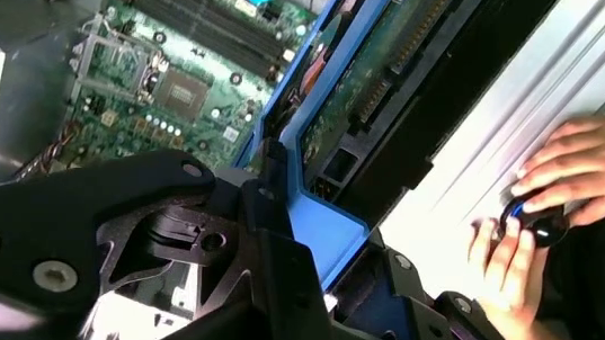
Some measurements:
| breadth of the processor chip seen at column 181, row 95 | 42 mm |
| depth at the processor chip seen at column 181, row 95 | 416 mm |
